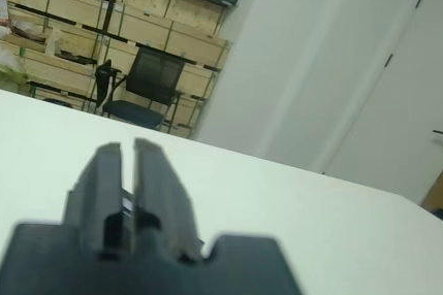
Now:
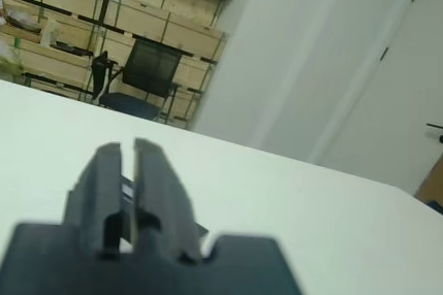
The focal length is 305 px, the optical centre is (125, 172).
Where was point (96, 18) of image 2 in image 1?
[100, 27]
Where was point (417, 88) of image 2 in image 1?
[422, 95]
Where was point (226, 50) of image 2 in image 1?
[229, 57]
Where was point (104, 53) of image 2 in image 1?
[108, 61]
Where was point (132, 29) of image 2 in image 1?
[136, 38]
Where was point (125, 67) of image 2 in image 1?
[128, 75]
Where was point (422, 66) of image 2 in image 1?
[427, 73]
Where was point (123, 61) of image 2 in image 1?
[126, 69]
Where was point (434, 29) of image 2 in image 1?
[437, 36]
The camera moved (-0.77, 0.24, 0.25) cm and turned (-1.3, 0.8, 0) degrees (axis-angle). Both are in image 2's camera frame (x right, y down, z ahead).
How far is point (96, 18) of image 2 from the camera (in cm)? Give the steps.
Same point in image 1: (100, 27)
Lens distortion: small
Corrected for the turn = (100, 27) rotated by (1.3, -0.8, 0) degrees = (95, 18)
Parallax in x = 95 − 96 = -1 px, too small to triangulate
Estimated depth ≈ 282.3 cm
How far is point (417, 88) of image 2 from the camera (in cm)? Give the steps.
Same point in image 1: (422, 95)
Lens distortion: too large to triangulate
Estimated depth ≈ 216.4 cm
